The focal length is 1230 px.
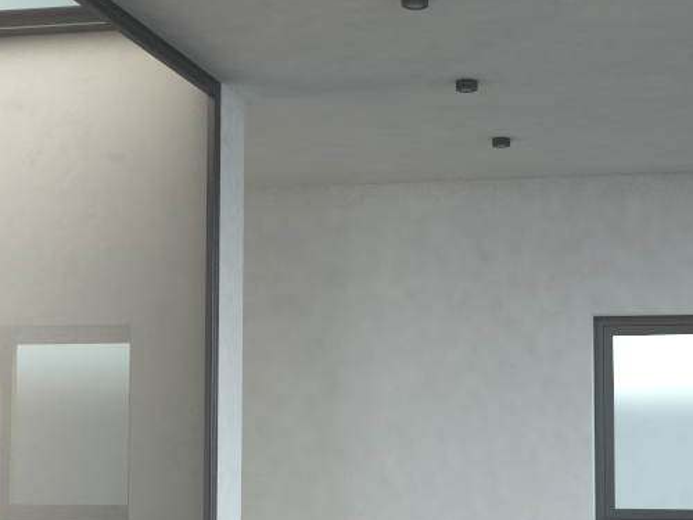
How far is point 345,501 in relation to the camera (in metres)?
6.34

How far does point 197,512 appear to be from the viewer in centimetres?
431

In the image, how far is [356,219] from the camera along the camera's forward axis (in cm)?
652

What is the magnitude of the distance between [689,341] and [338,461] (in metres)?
1.92

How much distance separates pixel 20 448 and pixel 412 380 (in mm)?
3338

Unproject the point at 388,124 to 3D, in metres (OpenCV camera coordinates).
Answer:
(0.18, -0.57, 5.24)

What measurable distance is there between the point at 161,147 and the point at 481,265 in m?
2.56

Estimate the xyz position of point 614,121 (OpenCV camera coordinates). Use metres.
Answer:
(1.12, -0.58, 5.10)

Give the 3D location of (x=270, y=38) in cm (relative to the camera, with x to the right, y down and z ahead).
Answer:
(-24, -72, 413)

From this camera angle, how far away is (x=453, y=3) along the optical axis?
3750 mm

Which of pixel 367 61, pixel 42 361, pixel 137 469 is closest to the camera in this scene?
pixel 42 361

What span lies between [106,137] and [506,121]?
77.5 inches

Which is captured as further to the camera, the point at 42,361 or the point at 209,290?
the point at 209,290

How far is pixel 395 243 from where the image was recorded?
6.45 meters

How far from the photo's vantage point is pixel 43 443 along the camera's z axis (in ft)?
10.9

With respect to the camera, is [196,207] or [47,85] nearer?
[47,85]

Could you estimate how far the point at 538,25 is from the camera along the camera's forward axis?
3927mm

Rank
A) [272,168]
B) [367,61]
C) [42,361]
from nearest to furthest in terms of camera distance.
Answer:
[42,361], [367,61], [272,168]

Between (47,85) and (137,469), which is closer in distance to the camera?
(47,85)

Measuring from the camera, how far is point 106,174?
3.74 m

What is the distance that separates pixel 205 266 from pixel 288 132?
44.9 inches

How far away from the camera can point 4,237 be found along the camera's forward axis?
318 centimetres

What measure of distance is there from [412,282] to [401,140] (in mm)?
1082
